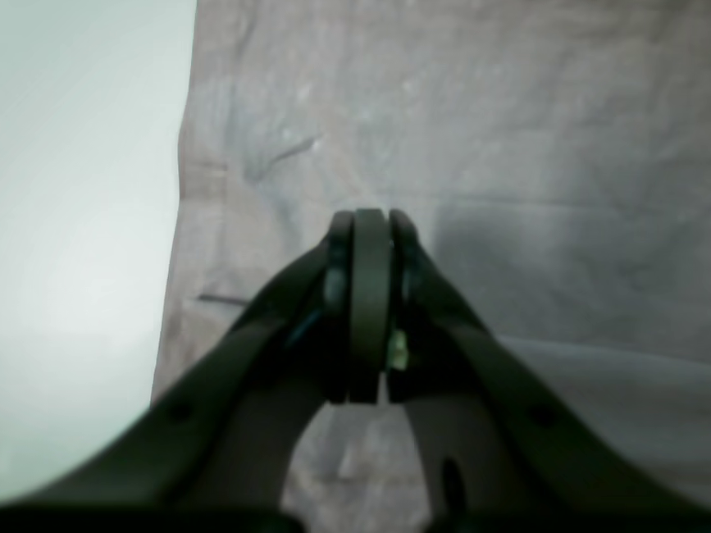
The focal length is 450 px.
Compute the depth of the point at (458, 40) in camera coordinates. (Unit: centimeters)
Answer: 19 centimeters
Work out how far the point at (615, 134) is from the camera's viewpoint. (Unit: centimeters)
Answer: 19 centimeters
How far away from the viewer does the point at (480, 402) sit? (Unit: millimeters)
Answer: 66 millimeters
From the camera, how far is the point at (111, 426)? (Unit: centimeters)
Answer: 18 centimeters
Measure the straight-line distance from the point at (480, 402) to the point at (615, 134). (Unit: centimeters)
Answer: 18 centimeters
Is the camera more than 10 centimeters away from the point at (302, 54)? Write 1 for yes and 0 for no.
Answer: 1
